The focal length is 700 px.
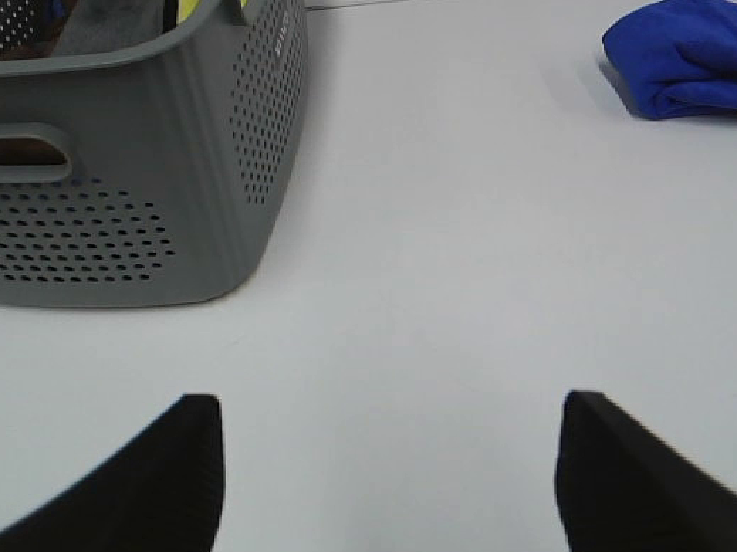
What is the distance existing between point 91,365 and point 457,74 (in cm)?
38.3

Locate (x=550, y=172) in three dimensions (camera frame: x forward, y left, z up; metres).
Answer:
(0.528, -0.138, 0.079)

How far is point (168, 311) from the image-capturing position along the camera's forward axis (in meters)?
0.463

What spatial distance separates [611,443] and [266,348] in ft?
1.173

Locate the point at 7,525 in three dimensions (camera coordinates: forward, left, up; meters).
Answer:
(0.379, 0.188, -0.130)

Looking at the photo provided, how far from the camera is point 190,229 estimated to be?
1.324 feet

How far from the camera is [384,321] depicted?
17.65 inches

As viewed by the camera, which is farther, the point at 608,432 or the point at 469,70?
the point at 469,70

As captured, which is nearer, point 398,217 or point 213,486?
point 213,486

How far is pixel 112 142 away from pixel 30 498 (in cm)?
19.7

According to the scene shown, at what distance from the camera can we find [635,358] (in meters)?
0.421

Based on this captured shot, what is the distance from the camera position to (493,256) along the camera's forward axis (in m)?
0.478

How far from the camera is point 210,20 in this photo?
1.114 ft

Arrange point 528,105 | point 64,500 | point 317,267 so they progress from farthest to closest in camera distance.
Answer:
point 528,105 → point 317,267 → point 64,500

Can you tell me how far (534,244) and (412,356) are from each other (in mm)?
125

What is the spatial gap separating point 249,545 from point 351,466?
6.5 centimetres

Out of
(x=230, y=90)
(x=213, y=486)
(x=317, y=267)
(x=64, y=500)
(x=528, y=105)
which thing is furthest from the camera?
(x=528, y=105)

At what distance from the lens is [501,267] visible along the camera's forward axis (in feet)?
1.547

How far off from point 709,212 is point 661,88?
115mm

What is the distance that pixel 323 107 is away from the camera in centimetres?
59.4

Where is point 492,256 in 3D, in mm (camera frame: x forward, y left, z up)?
(478, -85, 14)

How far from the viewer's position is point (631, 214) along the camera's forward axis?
49.5 centimetres
